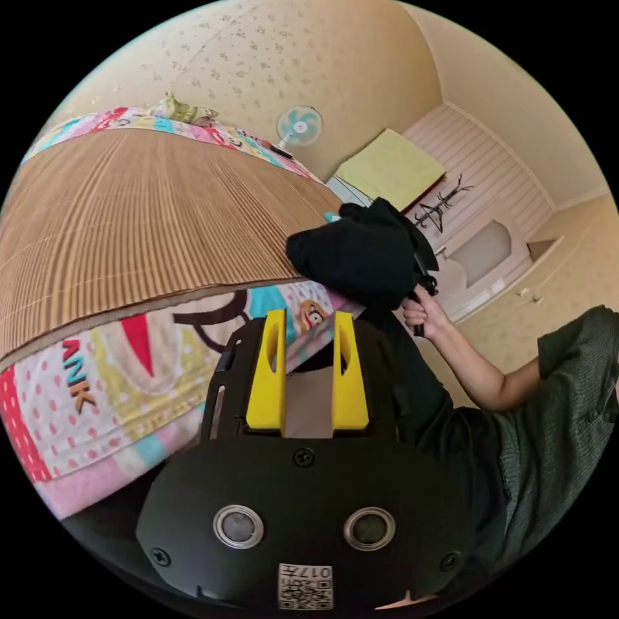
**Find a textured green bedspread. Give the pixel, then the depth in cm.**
I can't find the textured green bedspread in this picture.

**Find a yellow-green cloth and give the pixel.**
x=391, y=169

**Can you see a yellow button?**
no

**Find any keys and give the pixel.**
I can't see the keys here.

**Point x=280, y=192 — depth? In cm, please.**
63.8 centimeters

